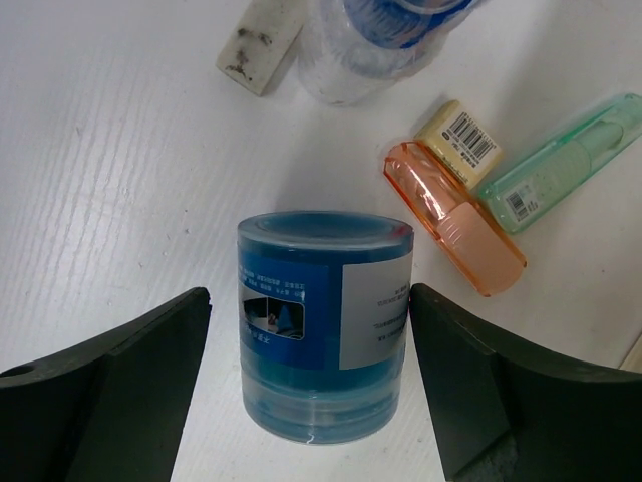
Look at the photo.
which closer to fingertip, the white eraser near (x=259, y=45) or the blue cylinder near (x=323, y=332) the blue cylinder
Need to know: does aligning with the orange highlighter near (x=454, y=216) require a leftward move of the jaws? no
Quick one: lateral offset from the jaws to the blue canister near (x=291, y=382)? 0.5 centimeters to the left
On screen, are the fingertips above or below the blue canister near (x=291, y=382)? above
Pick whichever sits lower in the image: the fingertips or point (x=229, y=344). point (x=229, y=344)
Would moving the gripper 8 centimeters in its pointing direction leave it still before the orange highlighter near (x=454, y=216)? no
